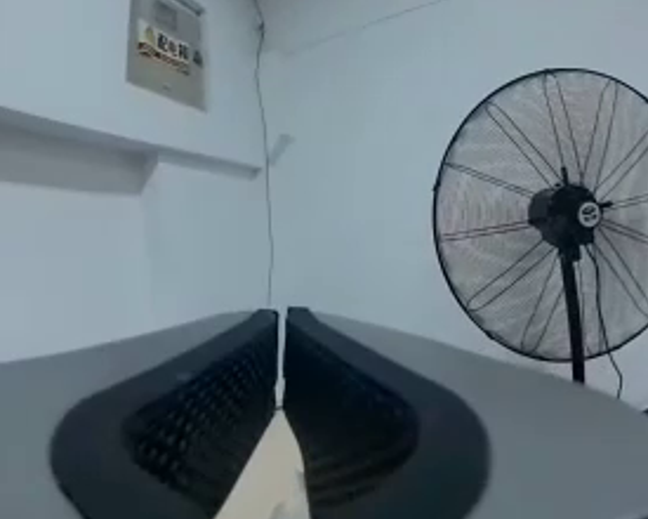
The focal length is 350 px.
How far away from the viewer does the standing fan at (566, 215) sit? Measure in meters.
0.885 m
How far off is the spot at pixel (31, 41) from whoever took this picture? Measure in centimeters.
65.8 cm
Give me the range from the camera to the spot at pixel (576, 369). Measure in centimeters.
100.1 cm
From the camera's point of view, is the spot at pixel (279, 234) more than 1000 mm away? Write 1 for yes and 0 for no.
1
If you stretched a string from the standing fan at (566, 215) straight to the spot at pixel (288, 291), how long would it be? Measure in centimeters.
134.8 cm
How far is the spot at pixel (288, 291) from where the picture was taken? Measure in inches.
75.3 in
